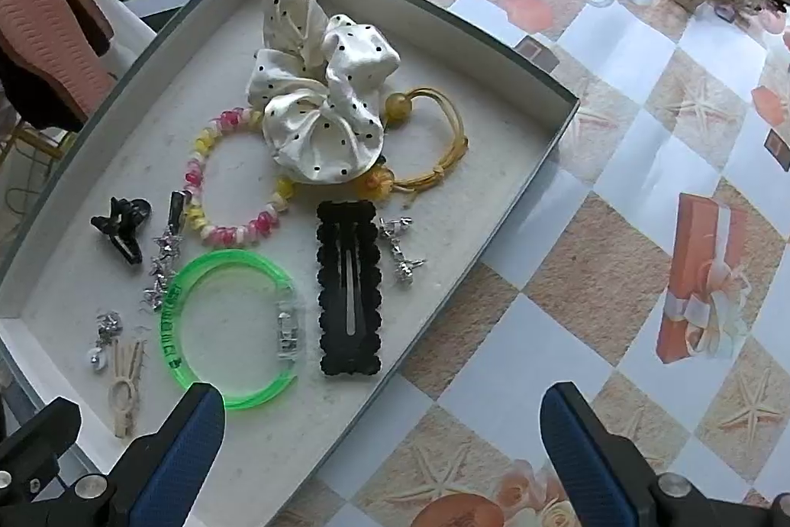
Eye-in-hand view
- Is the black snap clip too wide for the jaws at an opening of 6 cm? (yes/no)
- no
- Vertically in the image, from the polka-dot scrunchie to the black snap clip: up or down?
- down
